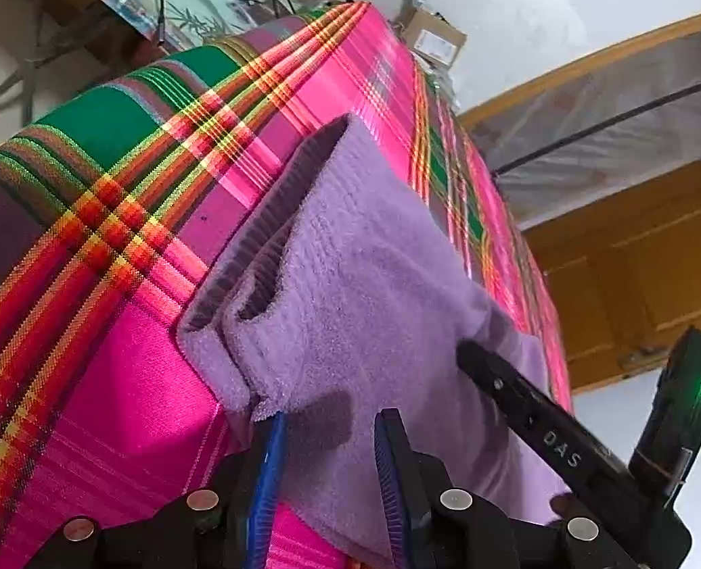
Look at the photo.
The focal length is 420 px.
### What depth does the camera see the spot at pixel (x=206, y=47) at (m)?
0.178

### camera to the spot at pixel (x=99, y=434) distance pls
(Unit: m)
0.085

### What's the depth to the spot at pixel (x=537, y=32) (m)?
1.185

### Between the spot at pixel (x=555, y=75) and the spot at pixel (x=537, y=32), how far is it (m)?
0.177

